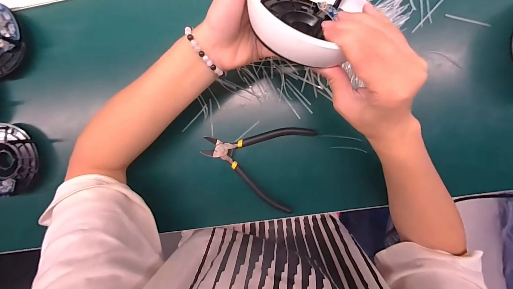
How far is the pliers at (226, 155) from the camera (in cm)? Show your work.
Opposite edges: (200, 152), (317, 132)
Physical size across the line of sight: about 16.4 cm
Apparent size = sqrt((317 - 200)^2 + (152 - 132)^2) = 119 px
Focal length: about 230 px
Distance = focal length * physical size / apparent size = 230 * 16.4 / 119 = 31.7 cm
